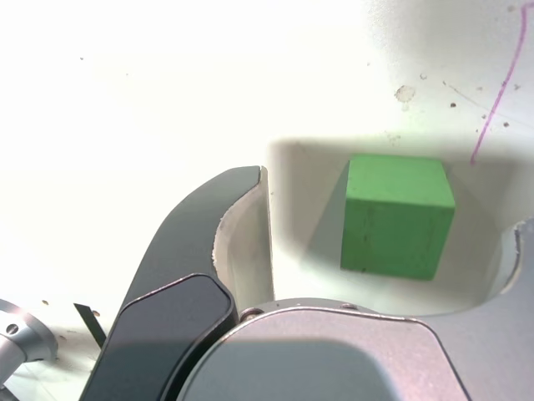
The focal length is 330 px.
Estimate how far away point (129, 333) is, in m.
0.06
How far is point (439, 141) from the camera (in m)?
0.14
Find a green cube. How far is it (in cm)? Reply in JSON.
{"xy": [399, 205], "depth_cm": 11.9}
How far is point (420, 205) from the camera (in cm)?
11.7
